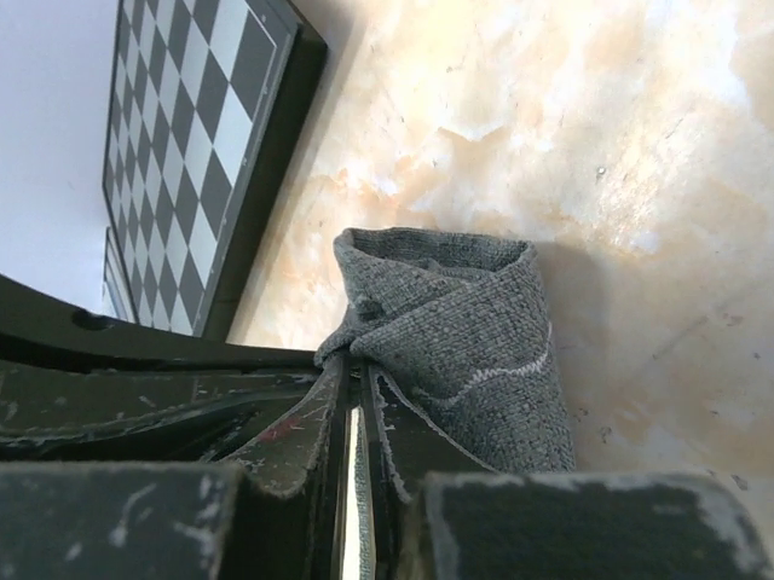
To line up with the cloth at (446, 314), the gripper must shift right.
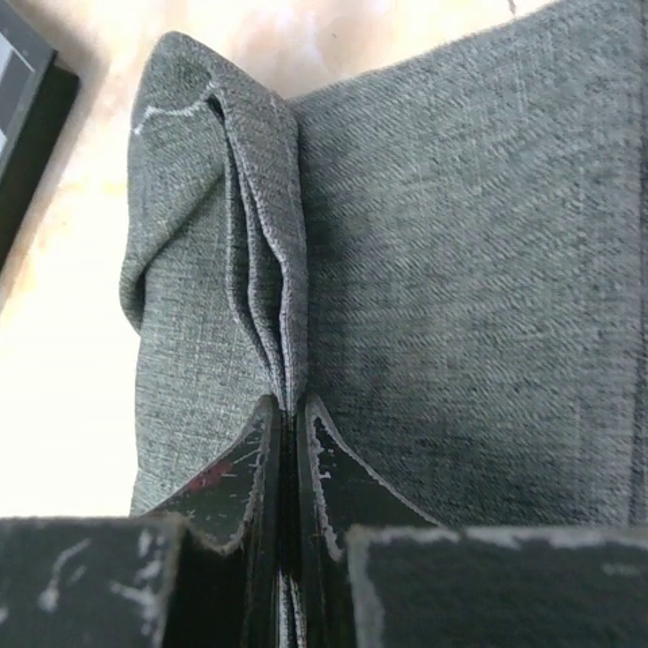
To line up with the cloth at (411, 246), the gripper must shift right.
